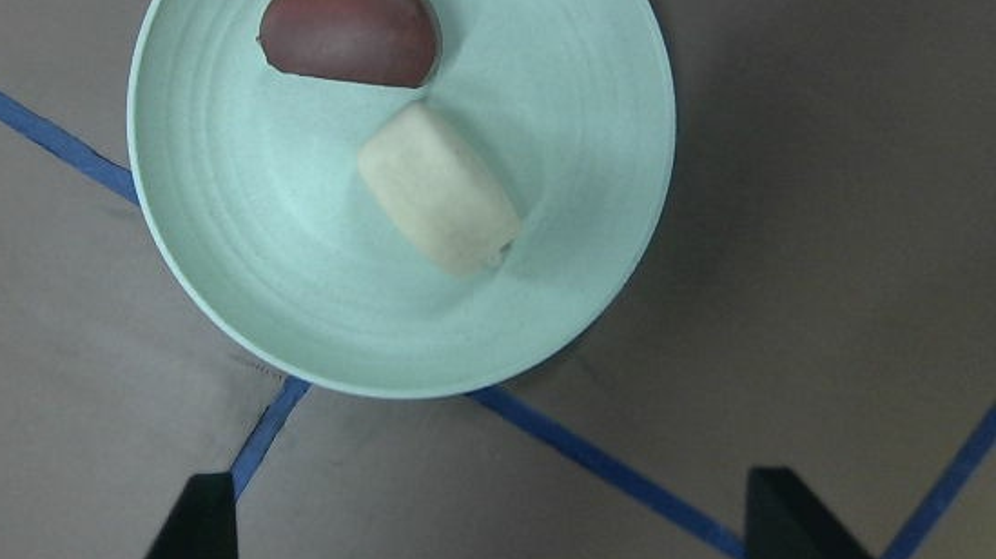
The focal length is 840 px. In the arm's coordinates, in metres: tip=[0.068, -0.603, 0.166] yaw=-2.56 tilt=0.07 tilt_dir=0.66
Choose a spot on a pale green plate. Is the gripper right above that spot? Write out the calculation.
Pale green plate: at (273, 233)
Going straight down, the gripper lands at: (481, 288)
Offset right in the picture ≈ -0.082 m
Offset up in the picture ≈ 0.021 m
Picture right, in the arm's axes = (cos(yaw), sin(yaw)) = (cos(-2.56), sin(-2.56)) = (-0.836, -0.549)
Picture up, in the arm's axes = (-sin(yaw), cos(yaw)) = (0.549, -0.836)
Move = offset right * picture right + offset up * picture up = -0.082 * (-0.836, -0.549) + 0.021 * (0.549, -0.836) = (0.080, 0.027) m
New position = tip + move = (0.068, -0.603) + (0.080, 0.027) = (0.148, -0.576) m
Length of the move = sqrt(0.080^2 + 0.027^2) = 0.084 m
Lined up (within 0.02 m)? 0.084 >= 0.02, so no
